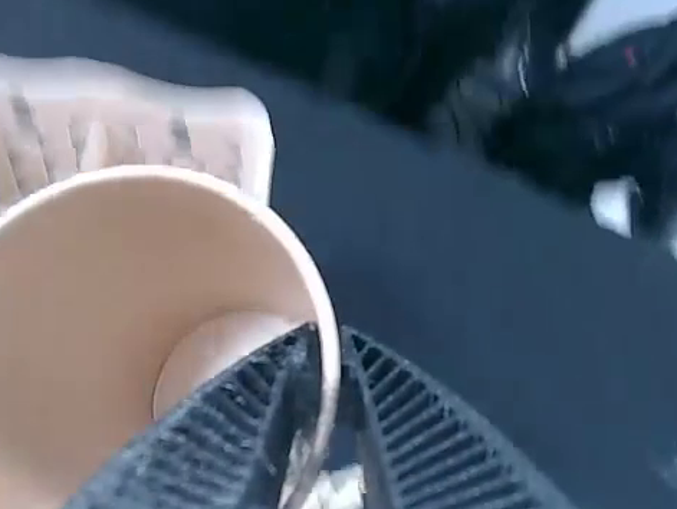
**Question:** Tell me the distance from the viewpoint to point <344, 299>.
**Answer:** 41.4 cm

**Question:** Give an estimate of the distance between point <562, 143> and point <519, 216>.
**Answer:** 85.9 cm

**Question:** What's the depth of point <608, 273> in this frame?
**Answer:** 45.7 cm

**Question:** Which one's further back, point <127, 479> or point <48, 288>?
**Answer:** Point <48, 288>

**Question:** What's the z-distance of point <562, 143> from the camera?
**Answer:** 125.0 cm

**Question:** Estimate how far from the lens point <519, 216> is.
**Answer:** 47.0 cm

**Question:** What's the distance from my viewpoint to point <12, 22>?
**Answer:** 49.1 cm

**Question:** Compute the norm of the vector from point <344, 299> to point <608, 273>.
**Answer:** 19.3 cm

